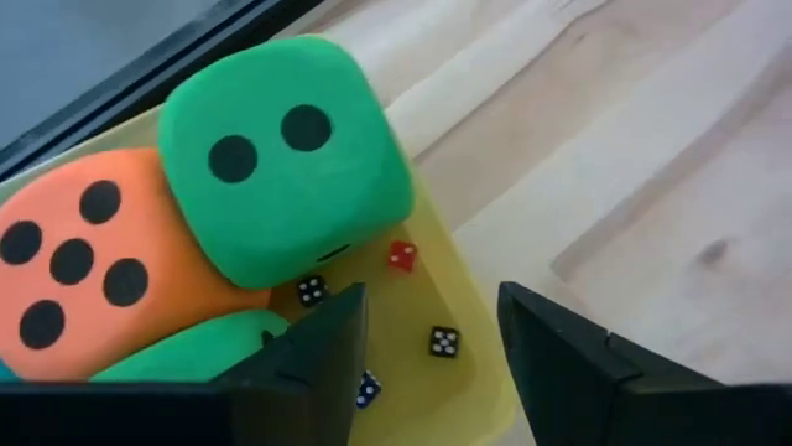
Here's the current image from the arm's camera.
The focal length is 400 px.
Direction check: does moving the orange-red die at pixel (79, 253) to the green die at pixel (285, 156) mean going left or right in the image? right
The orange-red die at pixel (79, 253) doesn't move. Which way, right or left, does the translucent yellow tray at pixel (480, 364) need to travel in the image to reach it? left
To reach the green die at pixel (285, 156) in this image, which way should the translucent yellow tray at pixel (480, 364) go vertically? up
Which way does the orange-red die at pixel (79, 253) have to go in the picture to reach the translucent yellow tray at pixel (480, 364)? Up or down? down
